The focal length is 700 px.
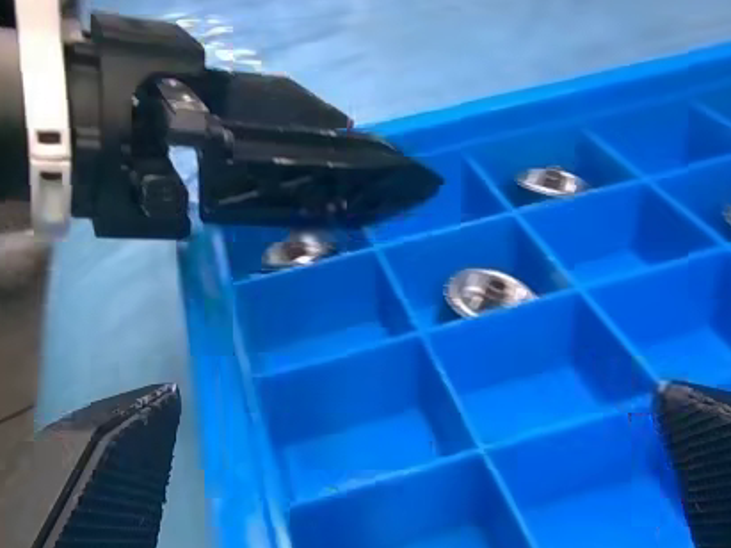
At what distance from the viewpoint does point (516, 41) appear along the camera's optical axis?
0.511 meters

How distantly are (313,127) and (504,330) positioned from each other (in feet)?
0.286

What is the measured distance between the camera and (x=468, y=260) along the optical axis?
0.258 metres

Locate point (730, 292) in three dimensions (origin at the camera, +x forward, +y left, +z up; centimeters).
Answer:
(23.5, -12.0, -0.6)

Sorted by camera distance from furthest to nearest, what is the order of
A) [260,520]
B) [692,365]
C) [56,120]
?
[692,365]
[56,120]
[260,520]

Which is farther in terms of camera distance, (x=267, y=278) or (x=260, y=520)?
(x=267, y=278)

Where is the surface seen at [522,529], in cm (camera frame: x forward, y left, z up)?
(16.7, -3.8, -6.2)

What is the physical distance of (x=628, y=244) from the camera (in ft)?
0.892

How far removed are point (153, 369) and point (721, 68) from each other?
0.260 m

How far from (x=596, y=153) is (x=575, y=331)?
0.091m

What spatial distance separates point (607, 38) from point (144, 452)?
487mm

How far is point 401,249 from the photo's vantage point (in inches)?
9.86

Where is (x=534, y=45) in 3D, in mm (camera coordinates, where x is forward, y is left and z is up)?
(501, -116, 157)

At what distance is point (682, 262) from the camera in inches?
9.05

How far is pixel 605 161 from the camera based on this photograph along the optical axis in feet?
0.932

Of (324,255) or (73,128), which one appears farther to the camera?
(324,255)

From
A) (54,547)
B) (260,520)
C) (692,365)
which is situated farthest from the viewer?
(692,365)

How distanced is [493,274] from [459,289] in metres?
0.013

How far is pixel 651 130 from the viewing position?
300 mm

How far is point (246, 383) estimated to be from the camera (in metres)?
0.183

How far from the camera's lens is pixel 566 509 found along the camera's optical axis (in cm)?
20.0

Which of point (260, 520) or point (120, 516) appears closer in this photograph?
point (120, 516)

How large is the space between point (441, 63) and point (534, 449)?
1.191 ft
